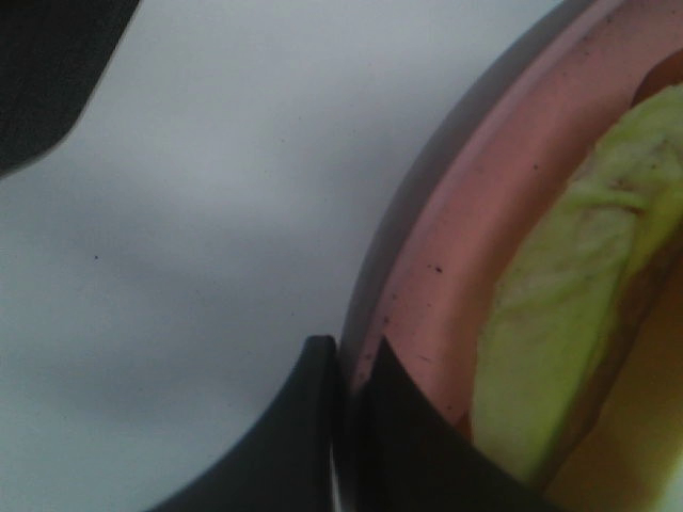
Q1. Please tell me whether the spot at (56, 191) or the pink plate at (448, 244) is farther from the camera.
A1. I'd go with the spot at (56, 191).

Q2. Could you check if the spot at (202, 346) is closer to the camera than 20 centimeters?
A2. Nope.

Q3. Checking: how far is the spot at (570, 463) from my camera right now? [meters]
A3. I'd say 0.132 meters.

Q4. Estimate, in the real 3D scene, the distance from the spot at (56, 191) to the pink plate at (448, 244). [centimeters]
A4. 16.4 centimeters

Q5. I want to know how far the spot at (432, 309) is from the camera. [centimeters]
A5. The camera is 12.3 centimeters from the spot at (432, 309).

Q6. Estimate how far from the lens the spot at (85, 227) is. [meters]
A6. 0.217 meters.

